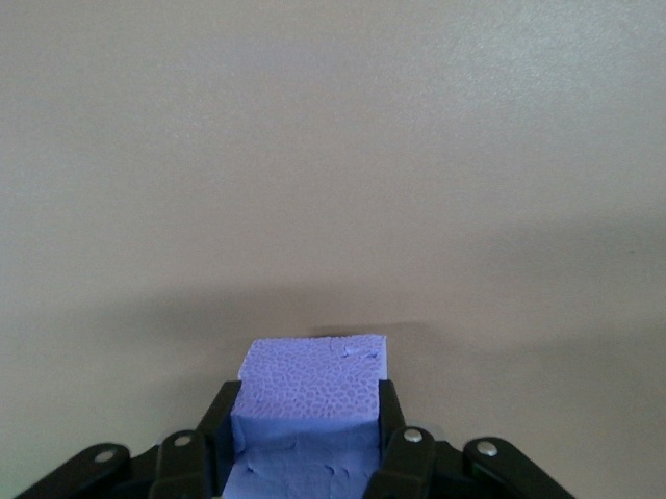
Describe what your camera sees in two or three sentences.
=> A textured purple block sits between two black gripper fingers at the bottom of the view. Behind it is a plain, greyish-beige surface with soft shadows and a brighter patch towards the upper right. Nothing else stands out in the scene.
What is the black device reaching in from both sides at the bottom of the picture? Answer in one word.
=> Gripper
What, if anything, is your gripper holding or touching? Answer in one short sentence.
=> The gripper is holding a purple block with a textured, foam-like surface.
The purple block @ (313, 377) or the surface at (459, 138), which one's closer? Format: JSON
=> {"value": "purple block @ (313, 377)"}
